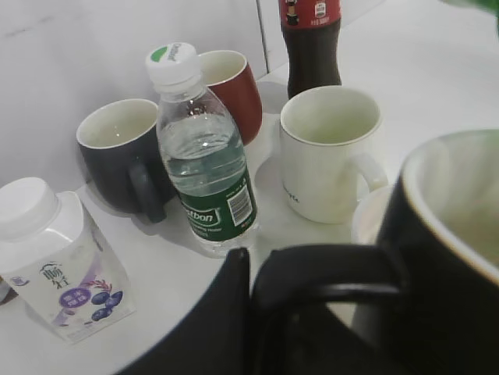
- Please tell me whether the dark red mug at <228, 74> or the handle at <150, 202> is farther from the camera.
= dark red mug
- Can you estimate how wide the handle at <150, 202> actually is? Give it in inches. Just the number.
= 0.6
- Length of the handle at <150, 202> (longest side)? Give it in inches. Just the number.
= 2.2
